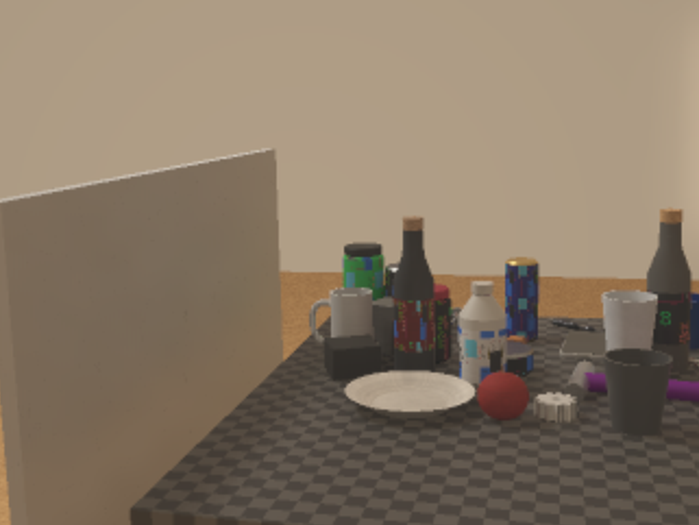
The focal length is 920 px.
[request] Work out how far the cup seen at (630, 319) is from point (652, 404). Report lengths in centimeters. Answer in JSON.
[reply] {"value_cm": 23}
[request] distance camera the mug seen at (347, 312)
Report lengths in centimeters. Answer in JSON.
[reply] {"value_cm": 140}
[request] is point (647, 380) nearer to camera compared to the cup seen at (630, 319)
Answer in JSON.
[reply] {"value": true}
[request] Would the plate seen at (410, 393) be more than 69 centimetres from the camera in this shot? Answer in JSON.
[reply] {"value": true}
